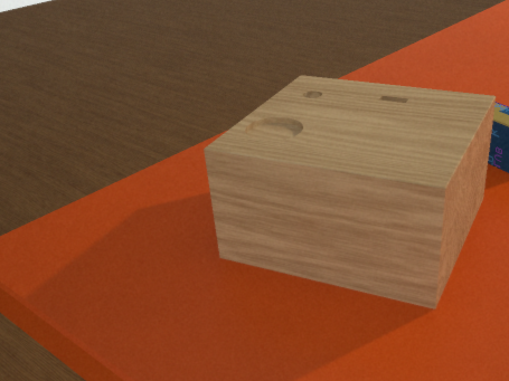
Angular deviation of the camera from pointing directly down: 61°
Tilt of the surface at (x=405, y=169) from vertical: 90°
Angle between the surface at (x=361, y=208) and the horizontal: 90°
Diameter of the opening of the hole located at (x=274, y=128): 3 centimeters
